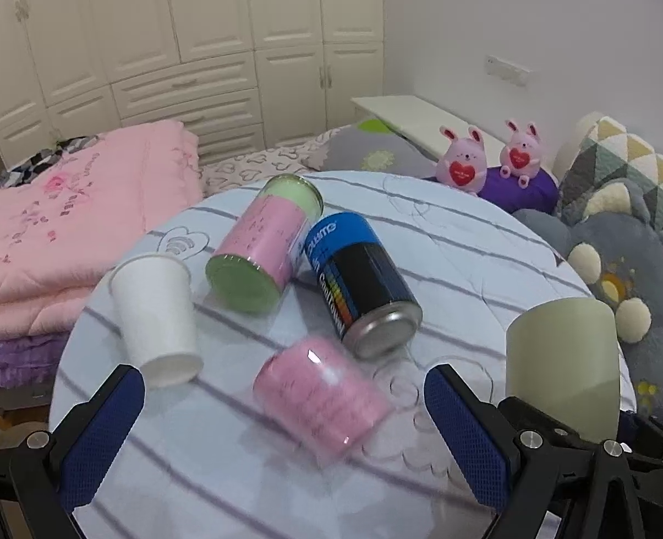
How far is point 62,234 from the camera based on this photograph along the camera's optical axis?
2.029ft

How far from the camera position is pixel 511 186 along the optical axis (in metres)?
0.742

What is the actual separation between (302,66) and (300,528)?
6.507 ft

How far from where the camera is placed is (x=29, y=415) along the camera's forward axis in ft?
2.434

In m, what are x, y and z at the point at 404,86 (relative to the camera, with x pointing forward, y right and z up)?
(1.725, 0.450, 1.040)

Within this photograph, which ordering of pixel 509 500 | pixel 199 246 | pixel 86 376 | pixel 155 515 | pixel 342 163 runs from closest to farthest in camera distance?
pixel 509 500
pixel 155 515
pixel 86 376
pixel 199 246
pixel 342 163

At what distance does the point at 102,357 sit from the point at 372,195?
35.4 cm

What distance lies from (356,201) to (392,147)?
0.839m

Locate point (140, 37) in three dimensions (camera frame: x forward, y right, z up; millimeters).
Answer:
(1199, -901, 1176)

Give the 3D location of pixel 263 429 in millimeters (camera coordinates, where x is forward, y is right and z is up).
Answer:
(211, -44, -110)

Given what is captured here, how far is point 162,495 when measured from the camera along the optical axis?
16.5cm

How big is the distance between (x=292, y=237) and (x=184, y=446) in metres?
0.187

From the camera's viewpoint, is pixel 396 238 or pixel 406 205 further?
pixel 406 205

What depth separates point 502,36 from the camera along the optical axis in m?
0.980

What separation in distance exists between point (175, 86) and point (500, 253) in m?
1.752

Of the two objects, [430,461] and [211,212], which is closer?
[430,461]

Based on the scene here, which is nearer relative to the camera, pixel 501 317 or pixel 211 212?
pixel 501 317

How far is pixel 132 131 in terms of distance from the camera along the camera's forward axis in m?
1.086

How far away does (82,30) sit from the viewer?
1011 mm

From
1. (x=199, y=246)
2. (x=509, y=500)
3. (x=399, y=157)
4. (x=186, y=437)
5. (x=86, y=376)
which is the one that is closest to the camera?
(x=509, y=500)

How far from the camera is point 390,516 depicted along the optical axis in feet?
0.551

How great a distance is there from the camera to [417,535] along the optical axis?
157mm

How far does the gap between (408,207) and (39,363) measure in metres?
0.925
